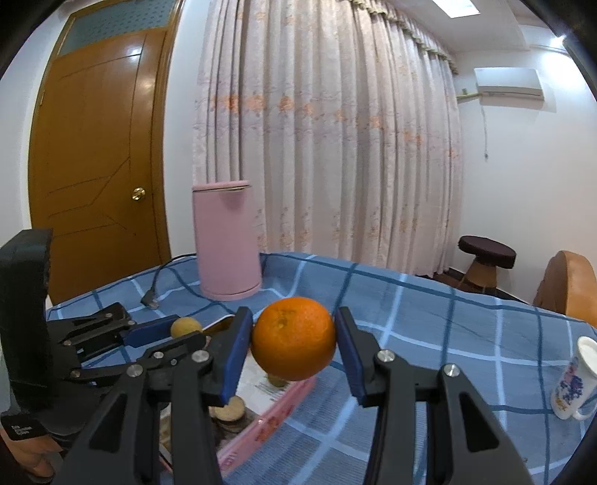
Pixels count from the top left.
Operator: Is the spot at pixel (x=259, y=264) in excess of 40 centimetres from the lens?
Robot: Yes
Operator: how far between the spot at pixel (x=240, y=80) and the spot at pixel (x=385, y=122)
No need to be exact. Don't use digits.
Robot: Ninety-six centimetres
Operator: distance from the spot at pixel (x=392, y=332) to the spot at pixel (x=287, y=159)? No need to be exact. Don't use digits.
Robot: Ninety-six centimetres
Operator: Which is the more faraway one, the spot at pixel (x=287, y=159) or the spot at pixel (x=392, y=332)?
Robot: The spot at pixel (x=287, y=159)
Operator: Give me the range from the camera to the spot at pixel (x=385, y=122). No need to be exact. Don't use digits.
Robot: One hundred twenty-four centimetres
